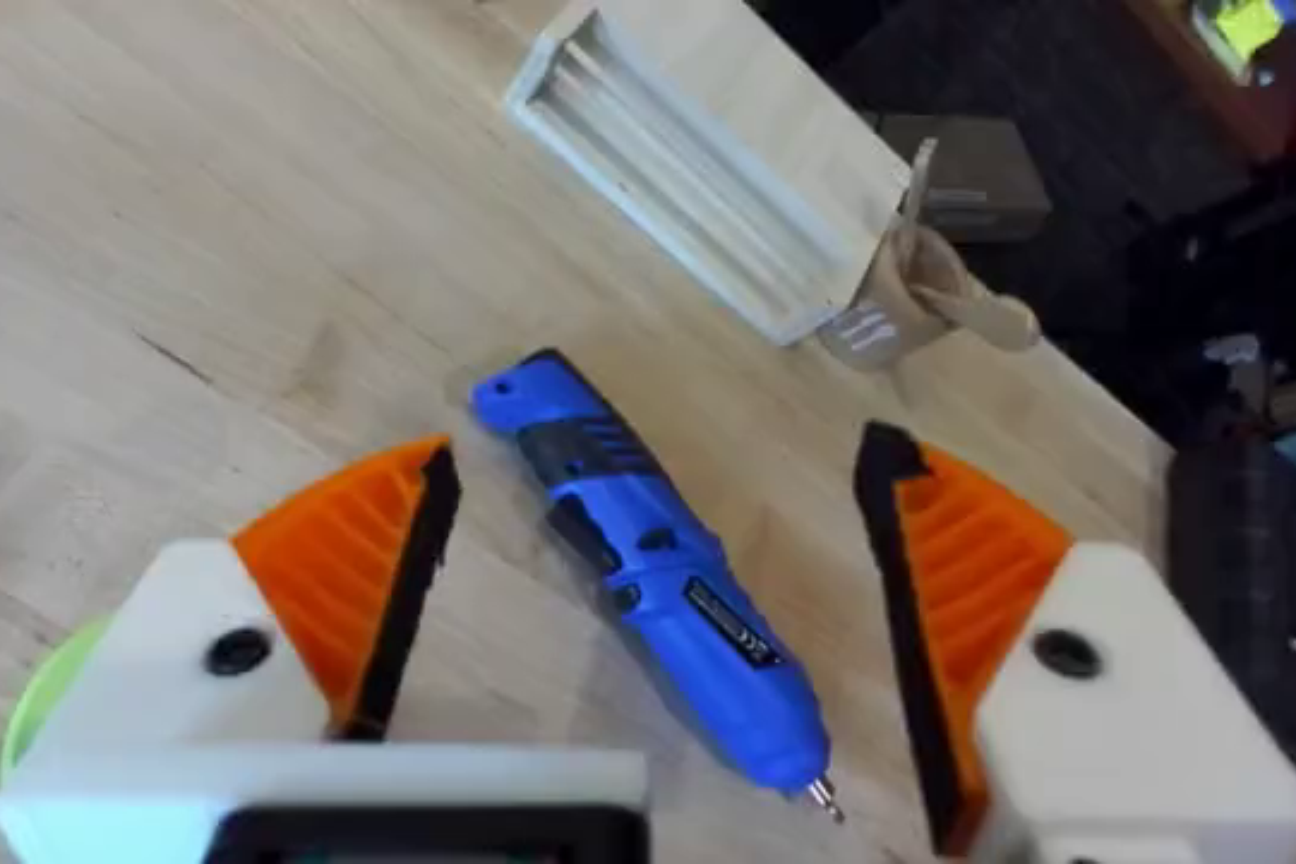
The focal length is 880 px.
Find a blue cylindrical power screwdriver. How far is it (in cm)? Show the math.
Pixel: (625, 519)
Edges: (628, 625), (723, 555)
Size in pixels = √((723 - 628)² + (625 - 555)²) = 118 px
Physical size ≈ 4.7 cm
Distance from the camera = focal length · physical size / size in pixels = 880 · 4.7 / 118 = 35.1 cm
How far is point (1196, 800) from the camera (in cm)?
9.5
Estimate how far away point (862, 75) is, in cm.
225.7
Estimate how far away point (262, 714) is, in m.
0.106
